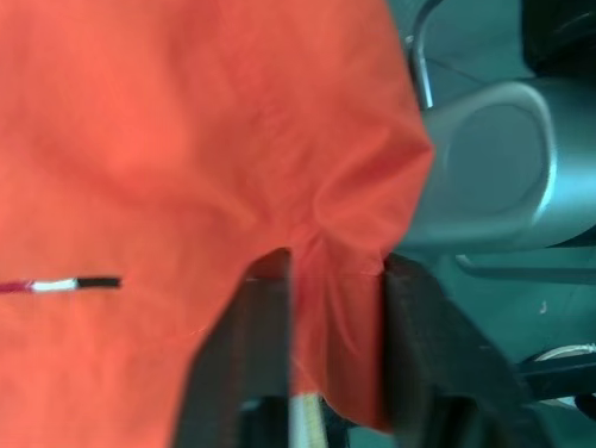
- Say the depth of the spot at x=232, y=179. [centimetres]
- About 10.6 centimeters.
- Camera-to-spot at x=402, y=429 range in centimetres?
- About 6.8 centimeters.
- Give the depth of the spot at x=242, y=55 relative to the camera. [centimetres]
- About 9.9 centimeters.
- The spot at x=394, y=61 closer than 6 centimeters to the lens? Return a boolean.
- False
